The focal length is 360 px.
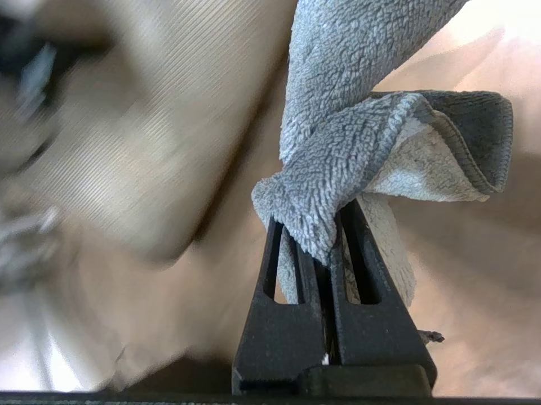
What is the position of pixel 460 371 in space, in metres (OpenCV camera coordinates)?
(0.169, 0.151, 0.318)

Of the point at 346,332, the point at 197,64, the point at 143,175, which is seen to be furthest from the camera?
the point at 143,175

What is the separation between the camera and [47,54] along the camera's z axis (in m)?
0.293

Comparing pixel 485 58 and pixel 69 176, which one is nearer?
pixel 485 58

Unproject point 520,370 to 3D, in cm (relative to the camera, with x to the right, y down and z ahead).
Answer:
(19.7, 13.3, 27.9)

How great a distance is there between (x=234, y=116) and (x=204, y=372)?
0.422m

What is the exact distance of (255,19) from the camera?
11.00 inches

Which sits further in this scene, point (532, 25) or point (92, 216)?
point (92, 216)

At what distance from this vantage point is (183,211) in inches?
17.31

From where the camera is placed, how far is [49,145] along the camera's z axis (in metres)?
0.382

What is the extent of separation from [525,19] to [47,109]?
14.79 inches

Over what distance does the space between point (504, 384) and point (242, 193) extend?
314mm

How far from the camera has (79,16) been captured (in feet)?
0.961

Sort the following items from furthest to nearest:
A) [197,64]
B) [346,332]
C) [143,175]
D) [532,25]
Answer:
[143,175] > [197,64] > [532,25] > [346,332]

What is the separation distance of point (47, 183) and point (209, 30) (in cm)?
26.3

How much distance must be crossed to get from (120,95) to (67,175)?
0.123 meters

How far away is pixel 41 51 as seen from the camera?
28.8cm

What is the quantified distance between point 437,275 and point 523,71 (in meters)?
0.171

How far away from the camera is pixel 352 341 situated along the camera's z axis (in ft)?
0.243

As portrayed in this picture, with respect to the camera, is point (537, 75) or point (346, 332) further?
point (537, 75)

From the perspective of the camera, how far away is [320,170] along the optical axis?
9.7cm

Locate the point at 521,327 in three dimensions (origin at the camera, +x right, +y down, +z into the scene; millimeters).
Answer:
(191, 96, 270)

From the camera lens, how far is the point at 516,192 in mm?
238
